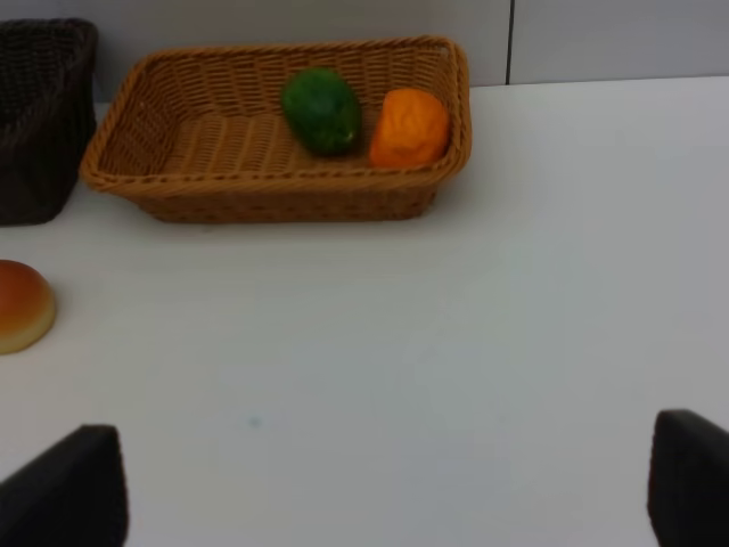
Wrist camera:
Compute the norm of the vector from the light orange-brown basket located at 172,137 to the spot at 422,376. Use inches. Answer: Approximately 14.1 inches
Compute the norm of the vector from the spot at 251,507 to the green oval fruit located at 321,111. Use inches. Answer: Approximately 13.2 inches
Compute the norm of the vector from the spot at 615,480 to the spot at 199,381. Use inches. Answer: Approximately 10.8 inches
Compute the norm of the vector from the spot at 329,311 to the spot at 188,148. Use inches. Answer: Approximately 9.8 inches
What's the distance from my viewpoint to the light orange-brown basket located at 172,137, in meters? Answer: Approximately 0.665 meters
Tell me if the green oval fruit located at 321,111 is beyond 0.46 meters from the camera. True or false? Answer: True
